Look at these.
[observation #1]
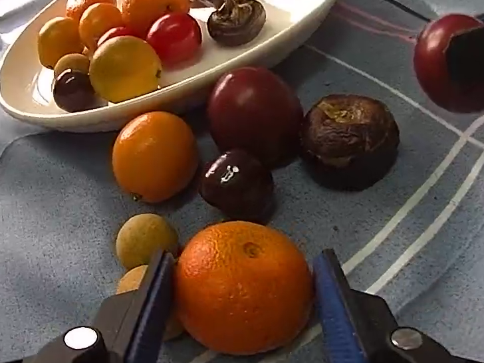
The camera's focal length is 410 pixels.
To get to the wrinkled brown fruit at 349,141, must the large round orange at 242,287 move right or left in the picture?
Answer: right
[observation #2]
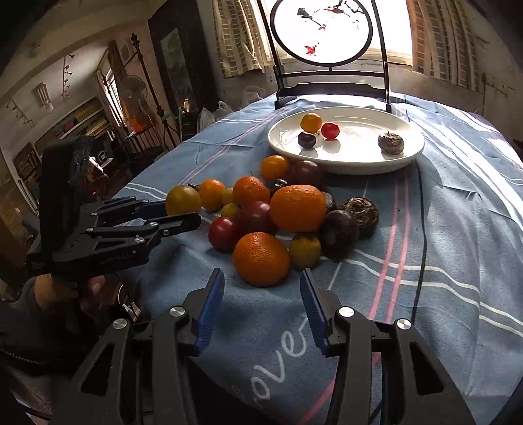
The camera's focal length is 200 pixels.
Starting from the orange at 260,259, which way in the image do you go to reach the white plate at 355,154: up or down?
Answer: up
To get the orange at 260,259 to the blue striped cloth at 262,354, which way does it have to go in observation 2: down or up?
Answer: down
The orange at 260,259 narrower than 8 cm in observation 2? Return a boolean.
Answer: True
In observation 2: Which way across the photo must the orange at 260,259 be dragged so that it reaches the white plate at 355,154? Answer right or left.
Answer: right
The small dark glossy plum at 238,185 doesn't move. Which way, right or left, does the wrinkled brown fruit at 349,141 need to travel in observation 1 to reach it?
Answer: left
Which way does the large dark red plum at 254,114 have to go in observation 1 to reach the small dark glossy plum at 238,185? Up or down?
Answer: down
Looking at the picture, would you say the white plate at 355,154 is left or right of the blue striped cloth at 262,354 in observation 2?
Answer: right
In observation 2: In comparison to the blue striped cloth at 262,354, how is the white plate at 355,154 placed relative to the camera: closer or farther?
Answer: farther
